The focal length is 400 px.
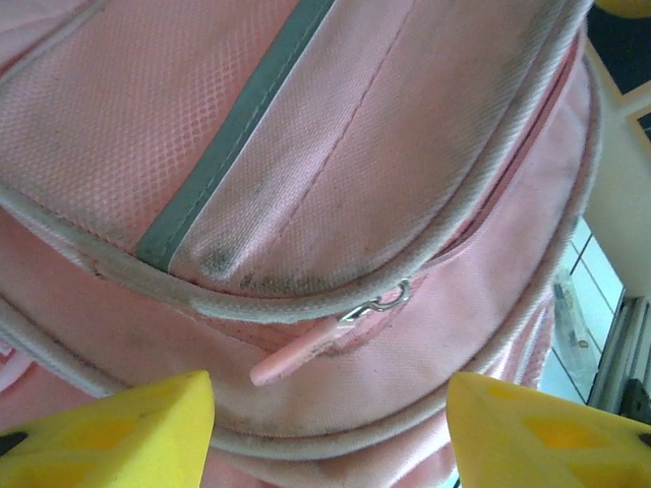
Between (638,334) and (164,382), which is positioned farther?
(638,334)

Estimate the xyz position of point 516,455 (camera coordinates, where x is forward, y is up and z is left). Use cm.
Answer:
(6.4, -3.4, -3.1)

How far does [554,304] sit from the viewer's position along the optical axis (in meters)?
0.465

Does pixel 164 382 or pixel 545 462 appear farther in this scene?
pixel 164 382

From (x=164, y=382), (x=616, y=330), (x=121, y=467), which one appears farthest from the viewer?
(x=616, y=330)

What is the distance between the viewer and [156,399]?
0.253 feet

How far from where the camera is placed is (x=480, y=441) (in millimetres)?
77

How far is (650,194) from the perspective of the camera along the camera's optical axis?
614mm

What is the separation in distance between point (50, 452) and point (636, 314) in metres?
0.778

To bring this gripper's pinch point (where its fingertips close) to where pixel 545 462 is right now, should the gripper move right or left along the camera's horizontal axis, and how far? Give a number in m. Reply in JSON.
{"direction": "right", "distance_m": 0.031}

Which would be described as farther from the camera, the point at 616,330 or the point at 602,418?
the point at 616,330

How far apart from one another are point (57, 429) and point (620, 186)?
776 mm

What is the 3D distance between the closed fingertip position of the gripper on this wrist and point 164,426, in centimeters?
3.9

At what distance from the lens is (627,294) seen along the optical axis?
65.9cm

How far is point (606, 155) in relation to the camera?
630 millimetres

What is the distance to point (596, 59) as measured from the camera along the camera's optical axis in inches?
23.67

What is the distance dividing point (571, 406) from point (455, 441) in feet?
0.090

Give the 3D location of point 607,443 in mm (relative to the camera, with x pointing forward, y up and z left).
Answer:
(63, -31, -45)

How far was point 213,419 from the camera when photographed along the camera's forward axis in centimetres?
9.7

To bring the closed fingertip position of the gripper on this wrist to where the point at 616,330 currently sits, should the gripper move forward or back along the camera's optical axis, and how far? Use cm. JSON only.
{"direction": "forward", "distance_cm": 47.1}

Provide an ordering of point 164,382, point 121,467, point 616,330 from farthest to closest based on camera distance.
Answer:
point 616,330, point 164,382, point 121,467

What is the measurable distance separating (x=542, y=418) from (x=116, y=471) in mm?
70

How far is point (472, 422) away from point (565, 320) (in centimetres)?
45.3

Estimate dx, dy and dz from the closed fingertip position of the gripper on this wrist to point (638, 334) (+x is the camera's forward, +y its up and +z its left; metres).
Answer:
(0.497, -0.097, -0.465)

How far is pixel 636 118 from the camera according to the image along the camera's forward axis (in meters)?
0.596

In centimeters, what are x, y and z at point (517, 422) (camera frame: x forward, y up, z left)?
(6.8, -3.0, -3.3)

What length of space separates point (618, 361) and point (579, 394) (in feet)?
0.449
